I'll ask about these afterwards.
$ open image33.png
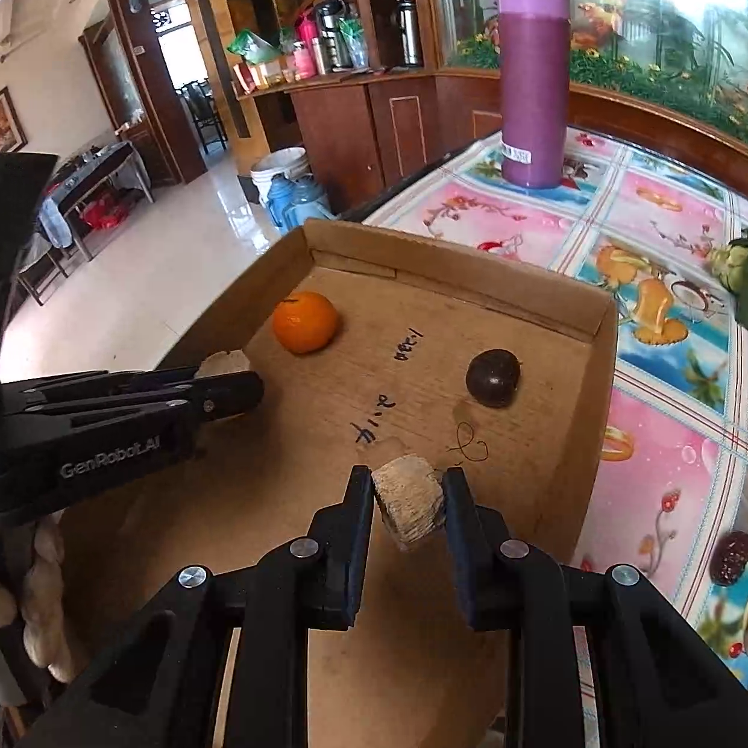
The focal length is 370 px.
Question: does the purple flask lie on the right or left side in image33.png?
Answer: Right.

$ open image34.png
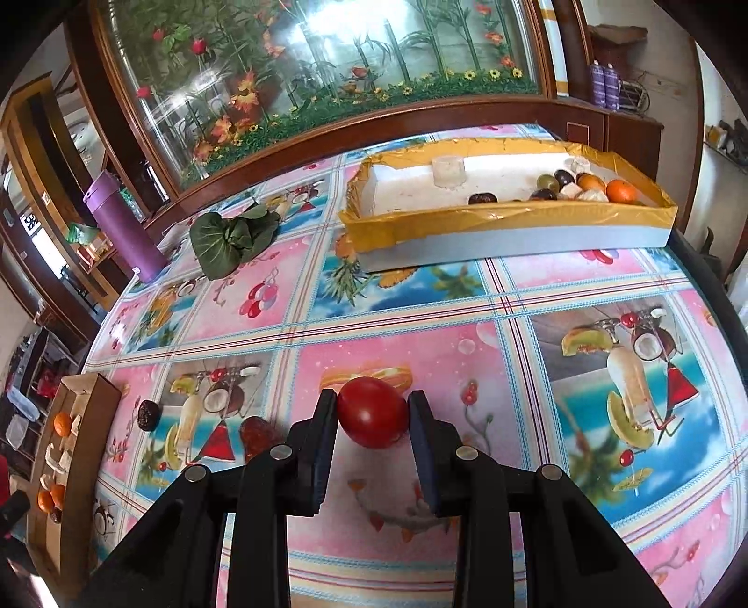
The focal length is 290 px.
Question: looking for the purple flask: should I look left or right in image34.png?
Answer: Left.

